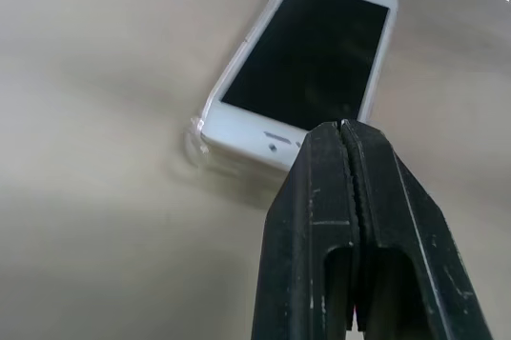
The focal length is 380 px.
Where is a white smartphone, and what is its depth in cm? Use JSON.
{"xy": [261, 98], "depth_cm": 13.6}
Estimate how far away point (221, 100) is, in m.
0.132
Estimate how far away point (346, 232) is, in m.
0.059
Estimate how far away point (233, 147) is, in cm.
12.1
